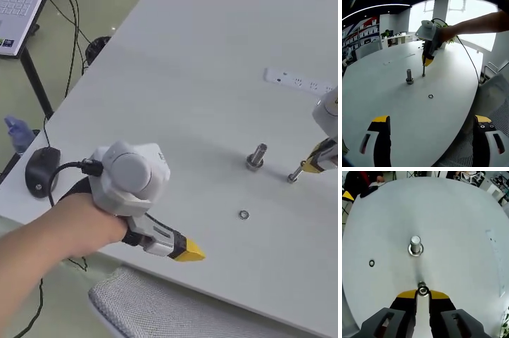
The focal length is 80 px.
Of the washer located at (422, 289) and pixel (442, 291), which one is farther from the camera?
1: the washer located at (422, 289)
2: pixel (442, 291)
2
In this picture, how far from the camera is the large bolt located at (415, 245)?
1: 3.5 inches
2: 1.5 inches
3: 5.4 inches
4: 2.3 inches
3
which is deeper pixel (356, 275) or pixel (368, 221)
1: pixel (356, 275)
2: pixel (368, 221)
2
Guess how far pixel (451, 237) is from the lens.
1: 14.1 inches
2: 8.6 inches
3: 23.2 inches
2
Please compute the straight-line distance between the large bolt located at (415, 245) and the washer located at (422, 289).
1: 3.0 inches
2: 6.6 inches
1
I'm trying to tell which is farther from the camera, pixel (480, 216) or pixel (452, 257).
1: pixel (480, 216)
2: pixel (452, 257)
1
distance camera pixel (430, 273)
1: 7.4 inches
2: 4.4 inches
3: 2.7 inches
1
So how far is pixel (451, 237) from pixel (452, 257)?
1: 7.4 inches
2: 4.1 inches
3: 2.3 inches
3
